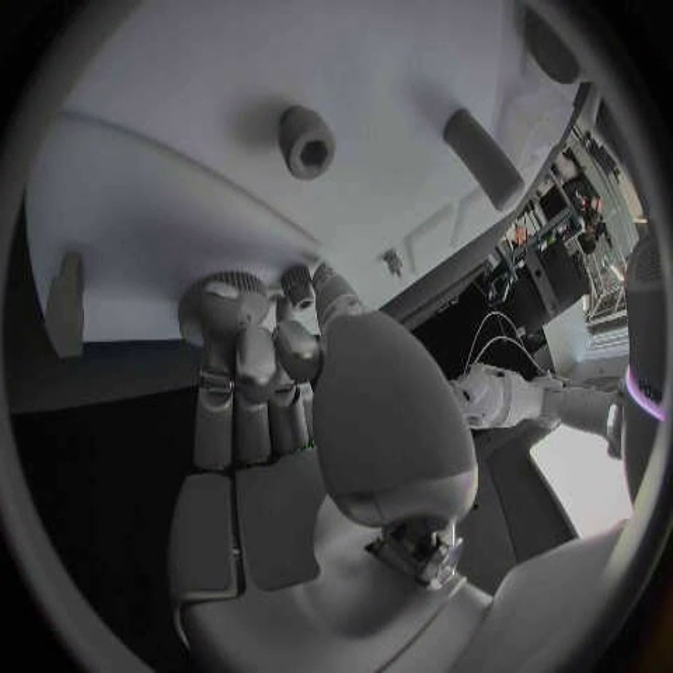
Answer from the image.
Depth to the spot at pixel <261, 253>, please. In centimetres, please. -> Depth: 9.6cm.
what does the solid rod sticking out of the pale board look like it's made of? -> Grey plastic, by the look of it
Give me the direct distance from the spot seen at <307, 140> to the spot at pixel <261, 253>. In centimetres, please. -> It's about 7.2cm.
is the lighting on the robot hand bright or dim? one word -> Dim
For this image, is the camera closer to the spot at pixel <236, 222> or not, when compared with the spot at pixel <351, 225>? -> yes
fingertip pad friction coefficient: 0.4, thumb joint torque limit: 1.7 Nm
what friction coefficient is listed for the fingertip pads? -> 0.4
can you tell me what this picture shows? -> A fisheye view of a grey robot hand with its fingers at a pale board that has pegs sticking out of it, with another robot arm and a cluttered room in the background.
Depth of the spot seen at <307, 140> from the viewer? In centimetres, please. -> About 3.3cm.
